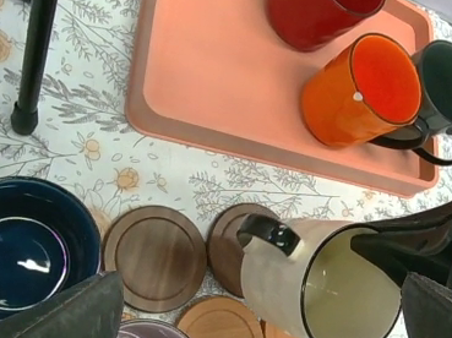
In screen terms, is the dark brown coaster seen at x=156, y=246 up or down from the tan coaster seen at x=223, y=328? up
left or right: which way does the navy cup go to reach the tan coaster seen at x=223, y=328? right
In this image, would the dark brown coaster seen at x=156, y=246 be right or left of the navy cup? right
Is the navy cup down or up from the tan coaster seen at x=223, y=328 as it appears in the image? up
